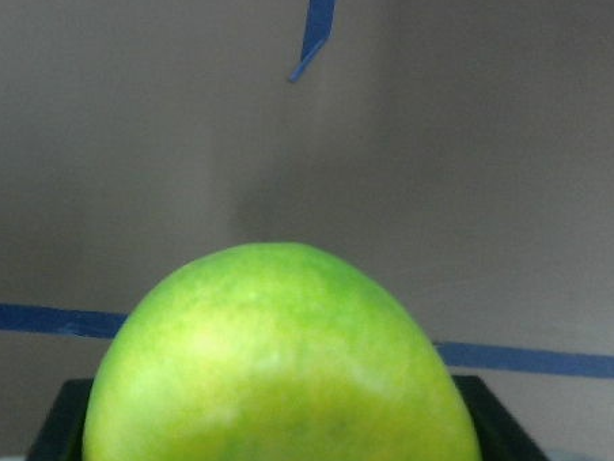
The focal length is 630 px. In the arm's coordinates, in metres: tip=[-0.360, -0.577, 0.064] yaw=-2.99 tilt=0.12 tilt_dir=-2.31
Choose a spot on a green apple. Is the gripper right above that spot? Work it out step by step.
Green apple: at (268, 371)
Going straight down, the gripper lands at: (233, 314)
Offset right in the image ≈ -0.006 m, ignoring height (the point only appears right of the landing spot because of the viewpoint)
Offset up in the image ≈ 0.021 m, ignoring height (the point only appears below the landing spot because of the viewpoint)
Image right, in the arm's axes = (cos(yaw), sin(yaw)) = (cos(-2.99), sin(-2.99)) = (-0.989, -0.151)
Image up, in the arm's axes = (-sin(yaw), cos(yaw)) = (0.151, -0.989)
Move = offset right * image right + offset up * image up = -0.006 * (-0.989, -0.151) + 0.021 * (0.151, -0.989) = (0.009, -0.020) m
Target = tip + move = (-0.360, -0.577) + (0.009, -0.020) = (-0.351, -0.597) m
Distance to move = sqrt(0.009^2 + (-0.020)^2) = 0.022 m
Lined up (within 0.02 m)? 0.022 >= 0.02, so no
